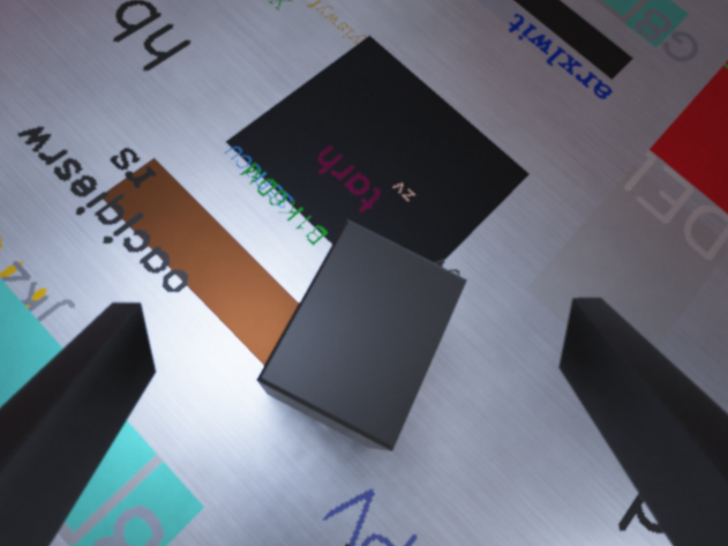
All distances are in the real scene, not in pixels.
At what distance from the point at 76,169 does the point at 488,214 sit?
19.9 centimetres

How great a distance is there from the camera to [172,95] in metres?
0.247

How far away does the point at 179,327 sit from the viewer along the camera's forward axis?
21.2 cm

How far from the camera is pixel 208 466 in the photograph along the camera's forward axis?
7.71 inches

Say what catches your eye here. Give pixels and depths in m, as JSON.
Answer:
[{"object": "block", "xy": [362, 337], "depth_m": 0.161}]

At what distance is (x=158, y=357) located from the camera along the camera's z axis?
0.678 ft

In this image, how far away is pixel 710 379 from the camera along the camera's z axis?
0.235 meters

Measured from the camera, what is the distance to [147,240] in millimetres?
222

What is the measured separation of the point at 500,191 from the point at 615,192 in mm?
65

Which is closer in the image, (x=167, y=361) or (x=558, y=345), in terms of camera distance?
(x=167, y=361)

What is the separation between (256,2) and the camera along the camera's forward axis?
27.3 cm

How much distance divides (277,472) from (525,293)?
13.9 cm

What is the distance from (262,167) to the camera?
9.48 inches

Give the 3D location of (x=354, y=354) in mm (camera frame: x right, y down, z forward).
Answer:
(-3, 27, 159)

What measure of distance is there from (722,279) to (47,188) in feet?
1.097

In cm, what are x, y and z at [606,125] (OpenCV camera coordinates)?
(13.7, -8.3, 27.6)

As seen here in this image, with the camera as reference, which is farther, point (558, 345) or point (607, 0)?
point (607, 0)
